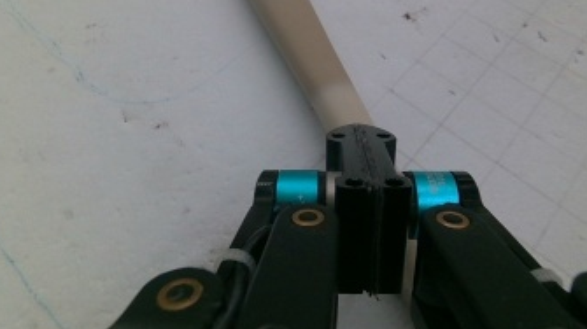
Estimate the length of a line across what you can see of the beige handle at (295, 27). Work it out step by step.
Actual span ≈ 2.0 cm
Edges: (273, 40), (317, 16)
Apparent span = √((317 − 273)² + (40 − 16)²) = 50 px
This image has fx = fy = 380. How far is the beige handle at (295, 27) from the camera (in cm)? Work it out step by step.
Distance from the camera = focal length × actual span ÷ apparent span = 380 × 2.0 ÷ 50 = 15.2 cm
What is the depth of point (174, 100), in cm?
14.7
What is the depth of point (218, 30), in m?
0.165
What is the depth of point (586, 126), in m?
0.143
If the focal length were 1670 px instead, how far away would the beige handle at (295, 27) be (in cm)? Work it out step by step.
Distance from the camera = focal length × actual span ÷ apparent span = 1670 × 2.0 ÷ 50 = 66.8 cm
